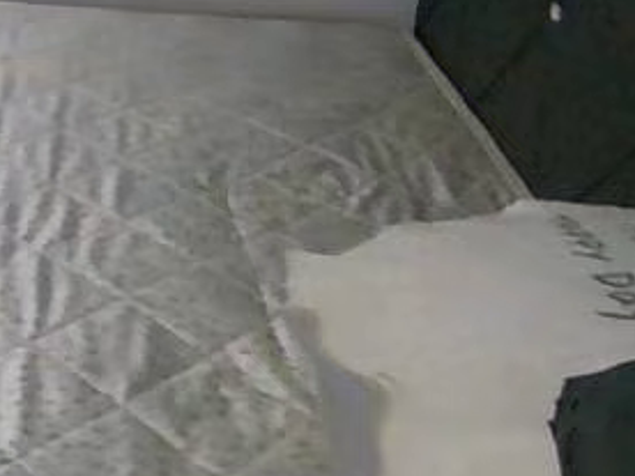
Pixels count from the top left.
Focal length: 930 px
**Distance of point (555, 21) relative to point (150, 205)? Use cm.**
46.1 centimetres.

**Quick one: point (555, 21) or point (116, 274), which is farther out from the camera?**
Point (555, 21).

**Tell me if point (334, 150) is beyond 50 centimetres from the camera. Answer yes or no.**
Yes.

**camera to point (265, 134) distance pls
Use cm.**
108.3 centimetres.

